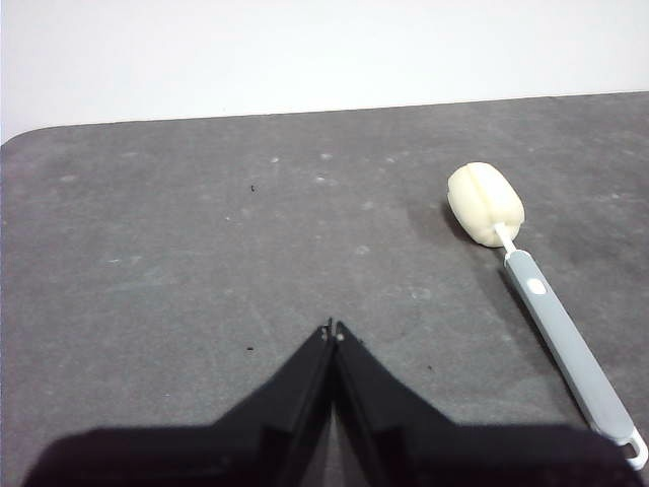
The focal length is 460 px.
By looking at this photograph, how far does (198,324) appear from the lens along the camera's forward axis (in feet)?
1.04

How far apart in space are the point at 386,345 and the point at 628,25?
2.315 feet

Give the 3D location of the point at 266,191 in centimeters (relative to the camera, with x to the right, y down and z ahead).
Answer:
(-7.0, -5.6, 48.8)

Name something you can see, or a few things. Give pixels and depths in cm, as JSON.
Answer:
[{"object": "cup brush", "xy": [537, 294], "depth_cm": 30.7}]

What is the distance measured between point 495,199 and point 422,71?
399mm

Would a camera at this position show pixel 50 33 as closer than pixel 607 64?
Yes

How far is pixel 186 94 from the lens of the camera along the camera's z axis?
0.67 metres

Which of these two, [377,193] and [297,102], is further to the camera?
[297,102]

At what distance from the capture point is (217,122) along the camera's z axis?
2.266ft

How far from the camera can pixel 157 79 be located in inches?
25.89

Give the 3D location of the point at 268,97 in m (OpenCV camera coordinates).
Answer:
(-0.096, -0.219, 0.690)

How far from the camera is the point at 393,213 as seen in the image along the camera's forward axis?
0.45m

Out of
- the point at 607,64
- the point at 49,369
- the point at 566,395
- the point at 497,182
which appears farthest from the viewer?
the point at 607,64

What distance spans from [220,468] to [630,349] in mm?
314

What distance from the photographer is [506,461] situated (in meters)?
0.05

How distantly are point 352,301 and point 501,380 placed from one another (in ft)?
0.37

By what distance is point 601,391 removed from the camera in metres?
0.25

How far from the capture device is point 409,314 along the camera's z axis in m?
0.32
